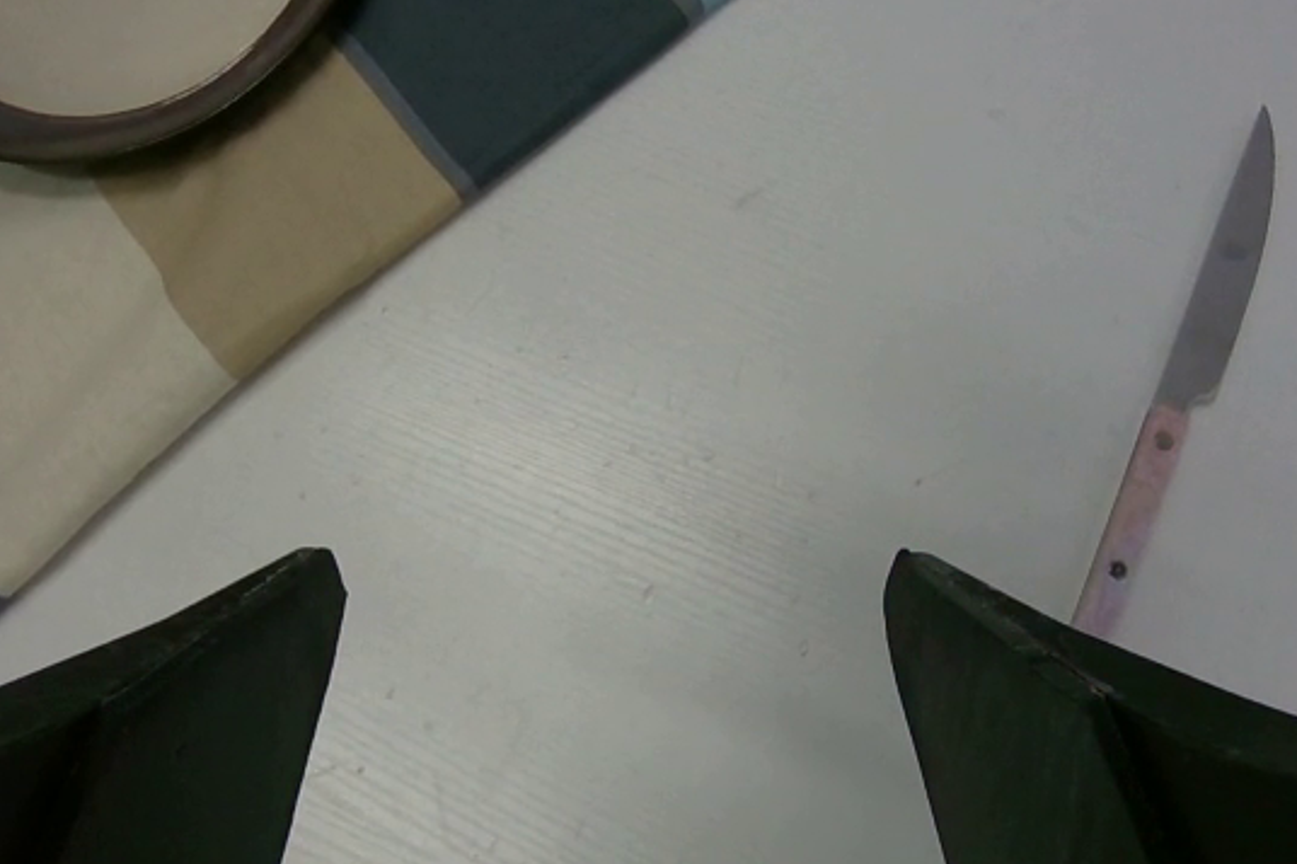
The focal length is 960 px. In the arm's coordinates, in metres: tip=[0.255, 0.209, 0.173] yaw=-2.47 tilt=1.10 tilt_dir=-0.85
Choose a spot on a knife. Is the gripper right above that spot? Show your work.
Knife: at (1213, 313)
Going straight down, the gripper lands at: (664, 624)
Error right in the image ≈ 0.188 m
Error up in the image ≈ 0.101 m
Image right, in the arm's axes = (cos(yaw), sin(yaw)) = (cos(-2.47), sin(-2.47)) = (-0.783, -0.622)
Image up, in the arm's axes = (-sin(yaw), cos(yaw)) = (0.622, -0.783)
Move = error right · image right + error up · image up = 0.188 · (-0.783, -0.622) + 0.101 · (0.622, -0.783) = (-0.084, -0.196) m
Goal = tip + move = (0.255, 0.209) + (-0.084, -0.196) = (0.171, 0.013) m
Distance to move = √((-0.084)² + (-0.196)²) = 0.213 m
Lined up (within 0.02 m)? 0.213 ≥ 0.02, so no
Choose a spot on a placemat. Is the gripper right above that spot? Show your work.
Placemat: at (42, 320)
Going straight down, the gripper lands at: (664, 624)
Error right in the image ≈ -0.230 m
Error up in the image ≈ 0.113 m
Image right, in the arm's axes = (cos(yaw), sin(yaw)) = (cos(-2.47), sin(-2.47)) = (-0.783, -0.622)
Image up, in the arm's axes = (-sin(yaw), cos(yaw)) = (0.622, -0.783)
Move = error right · image right + error up · image up = -0.230 · (-0.783, -0.622) + 0.113 · (0.622, -0.783) = (0.250, 0.055) m
Goal = tip + move = (0.255, 0.209) + (0.250, 0.055) = (0.505, 0.264) m
Distance to move = √(0.250² + 0.055²) = 0.256 m
Lined up (within 0.02 m)? 0.256 ≥ 0.02, so no
